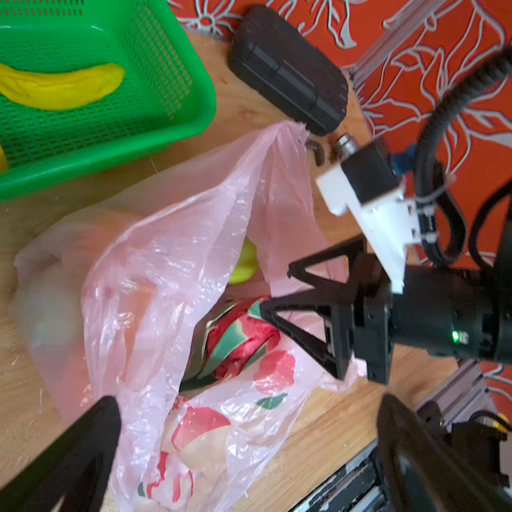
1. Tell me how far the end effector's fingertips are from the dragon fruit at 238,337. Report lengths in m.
0.223 metres.
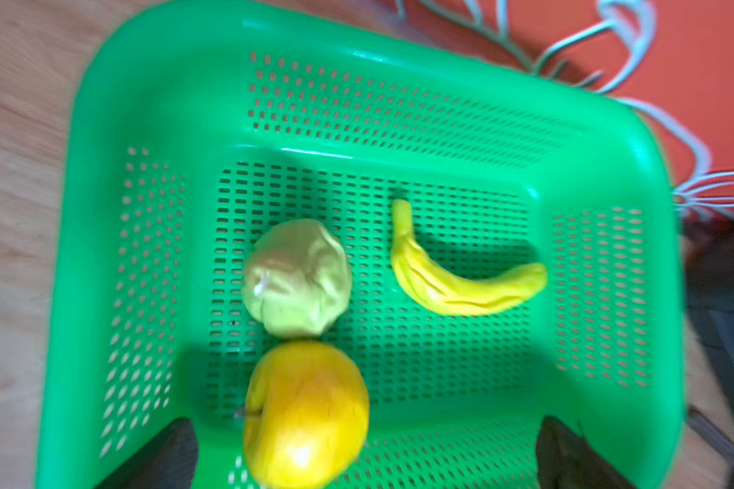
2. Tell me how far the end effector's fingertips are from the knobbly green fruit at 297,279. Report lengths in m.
0.106 metres.
